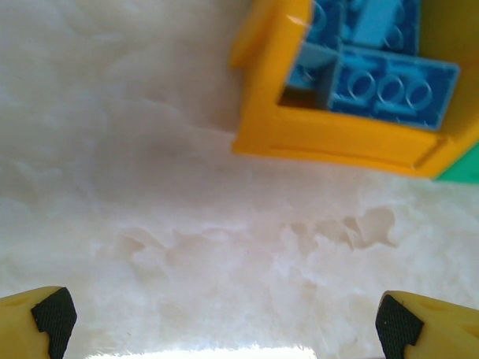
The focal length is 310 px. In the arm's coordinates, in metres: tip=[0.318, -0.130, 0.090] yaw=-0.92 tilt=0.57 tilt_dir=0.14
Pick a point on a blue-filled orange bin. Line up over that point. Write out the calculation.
Blue-filled orange bin: at (329, 145)
Going straight down, the gripper lands at: (180, 260)
Gap right in the image ≈ 0.064 m
Gap up in the image ≈ 0.059 m
Image right, in the arm's axes = (cos(yaw), sin(yaw)) = (cos(-0.92), sin(-0.92)) = (0.606, -0.796)
Image up, in the arm's axes = (-sin(yaw), cos(yaw)) = (0.796, 0.606)
Move = gap right × image right + gap up × image up = 0.064 × (0.606, -0.796) + 0.059 × (0.796, 0.606) = (0.086, -0.015) m
Goal = tip + move = (0.318, -0.130) + (0.086, -0.015) = (0.404, -0.145) m
Distance to move = √(0.086² + (-0.015)²) = 0.087 m
Lined up before the move (within 0.02 m)? 0.087 ≥ 0.02, so no
